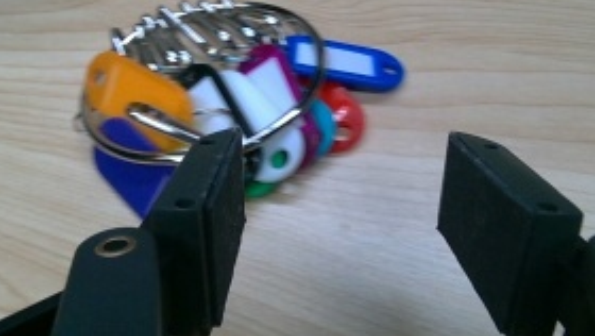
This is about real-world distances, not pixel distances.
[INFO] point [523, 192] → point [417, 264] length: 6.7 centimetres
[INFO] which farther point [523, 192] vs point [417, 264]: point [417, 264]
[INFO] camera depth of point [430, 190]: 14.9 centimetres
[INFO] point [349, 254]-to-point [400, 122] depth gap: 2.2 centimetres
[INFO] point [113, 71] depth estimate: 14.9 centimetres
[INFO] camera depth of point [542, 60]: 17.1 centimetres
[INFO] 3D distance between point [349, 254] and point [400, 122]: 5.2 centimetres
